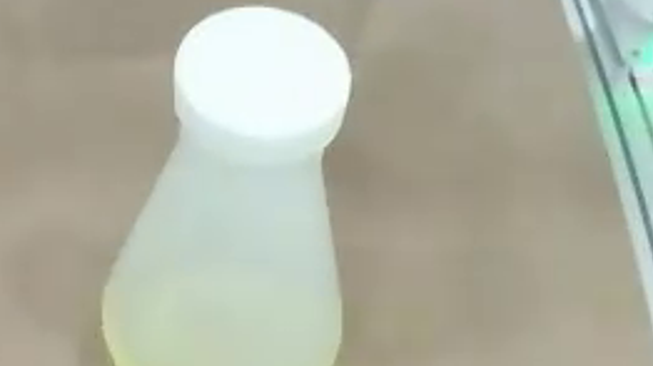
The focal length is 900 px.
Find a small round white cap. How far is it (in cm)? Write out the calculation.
Location: (260, 70)
Opposite edges: (175, 82), (350, 82)
Span in pixels = 350 − 175 = 175 px
Physical span ≈ 4.9 cm
Depth = focal length × physical span / span in pixels = 900 × 4.9 / 175 = 25.2 cm
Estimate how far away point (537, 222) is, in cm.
44.6
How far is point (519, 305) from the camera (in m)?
0.42
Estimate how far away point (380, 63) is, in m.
0.50
